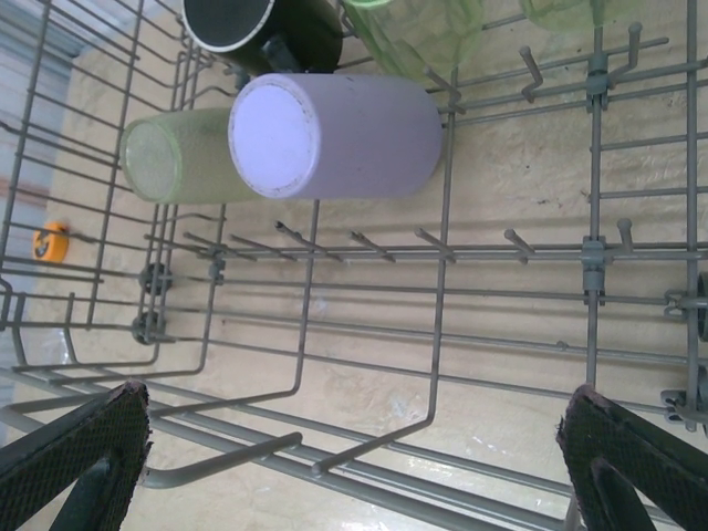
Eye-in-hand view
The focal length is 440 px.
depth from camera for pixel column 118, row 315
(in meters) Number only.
0.523

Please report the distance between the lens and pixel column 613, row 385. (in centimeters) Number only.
25.4

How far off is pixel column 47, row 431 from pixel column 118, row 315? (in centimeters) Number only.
51.1

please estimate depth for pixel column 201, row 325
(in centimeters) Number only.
44.4

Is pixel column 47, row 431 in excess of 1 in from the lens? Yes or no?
yes

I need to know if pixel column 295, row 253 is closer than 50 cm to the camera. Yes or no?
yes

